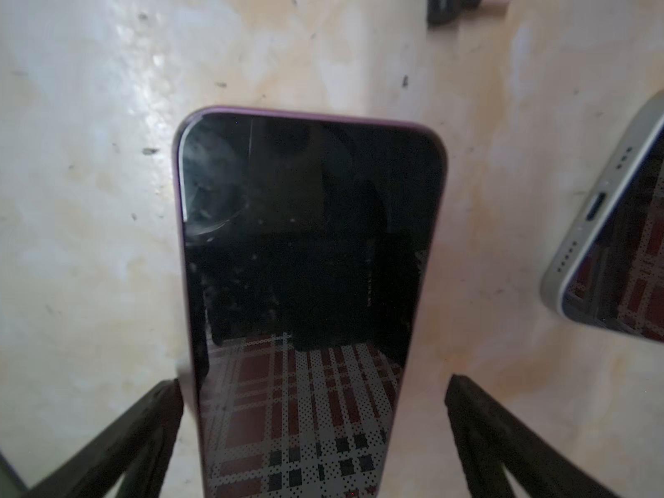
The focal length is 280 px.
1. How much greater is the camera distance to point [382, 331] than to point [295, 45] (mm)?
33
2. Farther one, point [274, 110] or point [333, 331]?
point [333, 331]
3. Is point [182, 40] in excess of 40 mm from the lens? True or false?
true
4. hey which is further back, point [444, 298] or point [64, 220]
point [444, 298]
5. What distance separates point [64, 220] from point [444, 298] (mm)?
127
